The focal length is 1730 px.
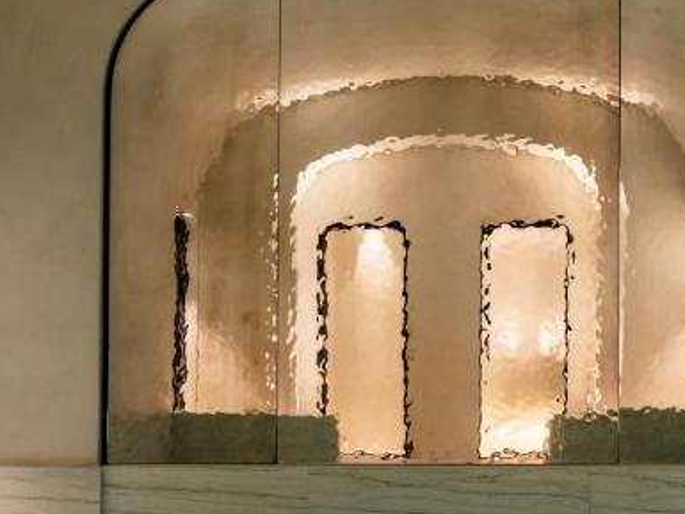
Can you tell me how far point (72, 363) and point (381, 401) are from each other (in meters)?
1.86

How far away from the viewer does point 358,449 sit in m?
10.4

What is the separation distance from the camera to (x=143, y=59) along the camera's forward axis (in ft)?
34.6

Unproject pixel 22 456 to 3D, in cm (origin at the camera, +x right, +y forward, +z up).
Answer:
(-190, 1044, -118)

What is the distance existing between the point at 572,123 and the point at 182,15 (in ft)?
8.05

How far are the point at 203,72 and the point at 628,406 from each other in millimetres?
3262

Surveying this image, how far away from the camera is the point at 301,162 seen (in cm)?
1045

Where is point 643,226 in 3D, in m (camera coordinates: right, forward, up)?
(1.81, 10.29, 0.18)

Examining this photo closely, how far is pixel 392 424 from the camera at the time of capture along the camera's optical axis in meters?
10.4

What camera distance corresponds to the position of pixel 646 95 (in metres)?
10.3

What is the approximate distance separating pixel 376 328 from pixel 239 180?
3.99ft

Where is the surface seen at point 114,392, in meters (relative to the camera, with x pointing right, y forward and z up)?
(-1.36, 10.47, -0.81)

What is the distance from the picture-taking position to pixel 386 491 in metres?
10.3

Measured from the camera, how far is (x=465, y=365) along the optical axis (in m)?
10.4

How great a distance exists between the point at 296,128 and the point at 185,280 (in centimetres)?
113

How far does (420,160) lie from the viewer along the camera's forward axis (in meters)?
10.4

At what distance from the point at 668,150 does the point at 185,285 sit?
302 cm

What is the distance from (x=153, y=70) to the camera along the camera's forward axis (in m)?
10.5
